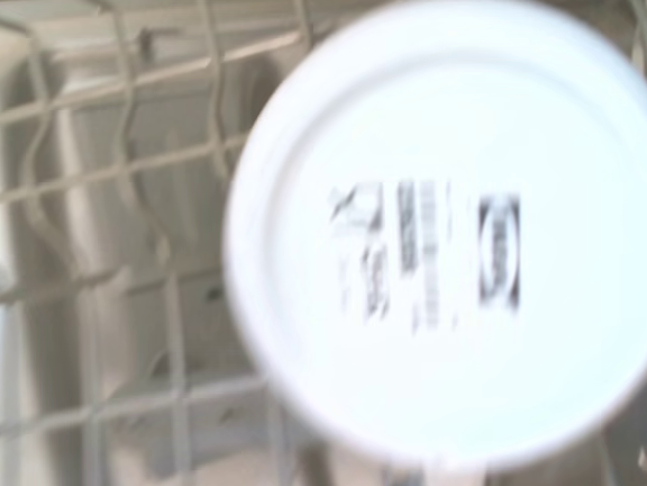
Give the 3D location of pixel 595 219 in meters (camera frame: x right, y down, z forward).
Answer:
(0.053, -0.005, 0.133)

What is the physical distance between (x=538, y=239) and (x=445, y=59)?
4.0 cm

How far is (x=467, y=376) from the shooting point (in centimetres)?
13.7

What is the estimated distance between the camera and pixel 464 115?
13.5 centimetres

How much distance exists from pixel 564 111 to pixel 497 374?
5.3 centimetres

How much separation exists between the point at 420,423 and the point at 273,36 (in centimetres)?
28.0

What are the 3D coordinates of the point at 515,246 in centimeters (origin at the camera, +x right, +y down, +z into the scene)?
(3.8, 0.1, 13.5)

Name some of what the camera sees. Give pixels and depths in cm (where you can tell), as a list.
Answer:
- mug (448,225): 13.7 cm
- wires (163,248)

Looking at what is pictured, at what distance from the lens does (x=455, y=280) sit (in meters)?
0.14

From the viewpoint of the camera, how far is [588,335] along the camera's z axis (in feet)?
0.44

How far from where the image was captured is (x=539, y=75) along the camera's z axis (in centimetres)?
13.1

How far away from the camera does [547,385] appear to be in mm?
135

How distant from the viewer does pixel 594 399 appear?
133 mm

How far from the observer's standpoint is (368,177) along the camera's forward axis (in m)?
0.14

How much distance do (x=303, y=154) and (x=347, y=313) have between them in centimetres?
3.4
